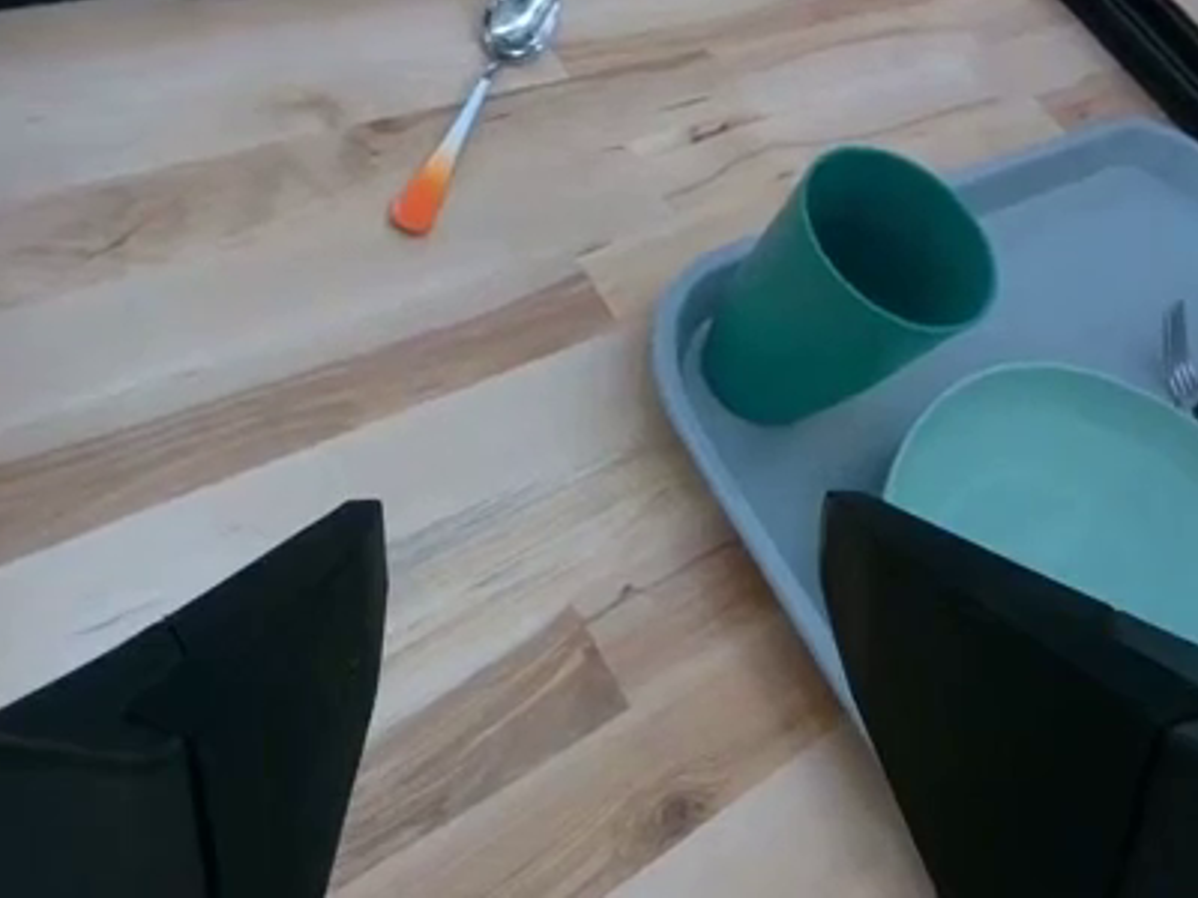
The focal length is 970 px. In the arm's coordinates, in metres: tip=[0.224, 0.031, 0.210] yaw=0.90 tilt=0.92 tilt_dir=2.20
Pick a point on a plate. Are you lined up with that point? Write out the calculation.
Plate: pixel (1052, 462)
Going straight down, the gripper lands at: (300, 780)
Error right in the image ≈ 0.318 m
Error up in the image ≈ 0.145 m
Image right, in the arm's axes = (cos(yaw), sin(yaw)) = (cos(0.90), sin(0.90)) = (0.622, 0.783)
Image up, in the arm's axes = (-sin(yaw), cos(yaw)) = (-0.783, 0.622)
Move = error right × image right + error up × image up = 0.318 × (0.622, 0.783) + 0.145 × (-0.783, 0.622) = (0.084, 0.339) m
Target = tip + move = (0.224, 0.031) + (0.084, 0.339) = (0.308, 0.370) m
Length of the move = √(0.084² + 0.339²) = 0.349 m
Lined up (within 0.02 m)? 0.349 ≥ 0.02, so no
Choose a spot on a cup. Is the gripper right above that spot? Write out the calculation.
Cup: pixel (899, 285)
Going straight down, the gripper lands at: (300, 780)
Error right in the image ≈ 0.202 m
Error up in the image ≈ 0.180 m
Image right, in the arm's axes = (cos(yaw), sin(yaw)) = (cos(0.90), sin(0.90)) = (0.622, 0.783)
Image up, in the arm's axes = (-sin(yaw), cos(yaw)) = (-0.783, 0.622)
Move = error right × image right + error up × image up = 0.202 × (0.622, 0.783) + 0.180 × (-0.783, 0.622) = (-0.015, 0.270) m
Target = tip + move = (0.224, 0.031) + (-0.015, 0.270) = (0.209, 0.301) m
Length of the move = √((-0.015)² + 0.270²) = 0.270 m
Lined up (within 0.02 m)? 0.270 ≥ 0.02, so no
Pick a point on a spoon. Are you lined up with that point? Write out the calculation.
Spoon: pixel (525, 4)
Going straight down, the gripper lands at: (300, 780)
Error right in the image ≈ 0.066 m
Error up in the image ≈ 0.350 m
Image right, in the arm's axes = (cos(yaw), sin(yaw)) = (cos(0.90), sin(0.90)) = (0.622, 0.783)
Image up, in the arm's axes = (-sin(yaw), cos(yaw)) = (-0.783, 0.622)
Move = error right × image right + error up × image up = 0.066 × (0.622, 0.783) + 0.350 × (-0.783, 0.622) = (-0.233, 0.269) m
Target = tip + move = (0.224, 0.031) + (-0.233, 0.269) = (-0.009, 0.300) m
Length of the move = √((-0.233)² + 0.269²) = 0.356 m
Lined up (within 0.02 m)? 0.356 ≥ 0.02, so no
